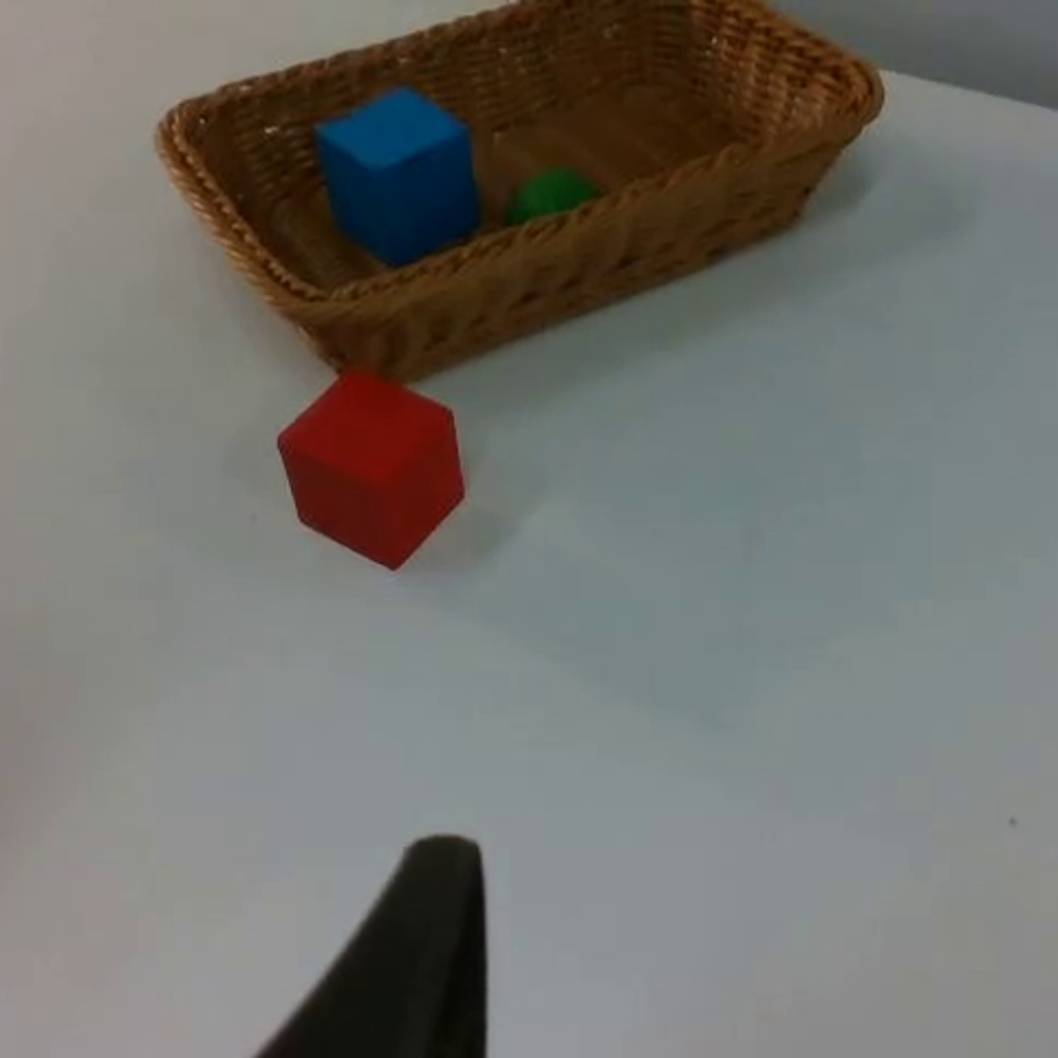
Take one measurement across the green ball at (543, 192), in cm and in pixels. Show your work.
Actual size ≈ 3.8 cm
Edges: (511, 202), (590, 180)
Apparent size = √((590 − 511)² + (202 − 180)²) = 82 px
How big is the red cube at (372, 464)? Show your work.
Actual size ≈ 7.2 cm
Edges: (291, 424), (454, 506)
Apparent size = √((454 − 291)² + (506 − 424)²) = 182 px
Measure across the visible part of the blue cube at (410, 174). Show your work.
Actual size ≈ 6.9 cm
Edges: (328, 195), (469, 160)
Apparent size = √((469 − 328)² + (195 − 160)²) = 145 px
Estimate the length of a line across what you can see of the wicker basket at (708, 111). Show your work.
Actual size ≈ 29.9 cm
Edges: (231, 257), (873, 72)
Apparent size = √((873 − 231)² + (257 − 72)²) = 668 px
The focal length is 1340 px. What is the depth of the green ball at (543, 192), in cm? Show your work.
Depth = focal length × actual size ÷ apparent size = 1340 × 3.8 ÷ 82 = 62.1 cm
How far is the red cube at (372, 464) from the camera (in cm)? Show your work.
Depth = focal length × actual size ÷ apparent size = 1340 × 7.2 ÷ 182 = 53.0 cm
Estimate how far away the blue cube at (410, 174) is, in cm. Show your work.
Depth = focal length × actual size ÷ apparent size = 1340 × 6.9 ÷ 145 = 63.8 cm
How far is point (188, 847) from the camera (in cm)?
44.8
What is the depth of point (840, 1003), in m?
0.403
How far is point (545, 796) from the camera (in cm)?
45.3
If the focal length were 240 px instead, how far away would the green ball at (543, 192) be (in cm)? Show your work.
Depth = focal length × actual size ÷ apparent size = 240 × 3.8 ÷ 82 = 11.1 cm
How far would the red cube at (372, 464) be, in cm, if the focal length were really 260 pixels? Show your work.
Depth = focal length × actual size ÷ apparent size = 260 × 7.2 ÷ 182 = 10.3 cm
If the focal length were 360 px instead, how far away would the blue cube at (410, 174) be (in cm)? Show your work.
Depth = focal length × actual size ÷ apparent size = 360 × 6.9 ÷ 145 = 17.1 cm
